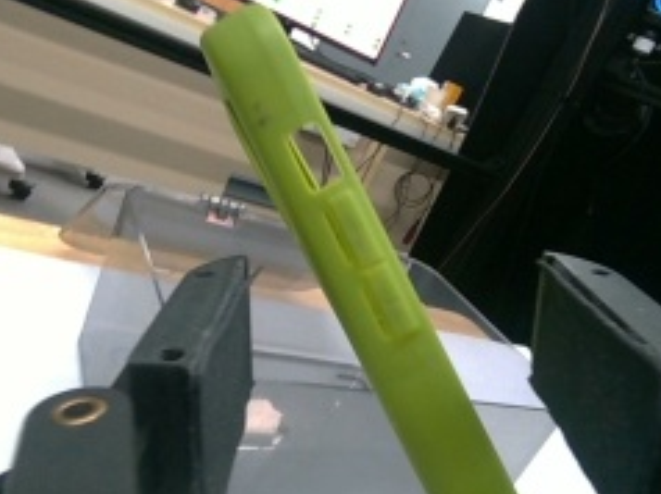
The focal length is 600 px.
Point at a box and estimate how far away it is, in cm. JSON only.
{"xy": [323, 489], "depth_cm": 26.9}
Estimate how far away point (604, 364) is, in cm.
8.5
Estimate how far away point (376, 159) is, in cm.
170.6
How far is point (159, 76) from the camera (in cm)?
136.8
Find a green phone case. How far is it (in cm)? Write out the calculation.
Location: (276, 106)
Endpoints: (349, 330), (416, 296)
Span in pixels = √((416 − 349)² + (330 − 296)²) = 75 px
Real span ≈ 1.4 cm
Distance from the camera = focal length × real span ÷ span in pixels = 600 × 1.4 ÷ 75 = 11.2 cm
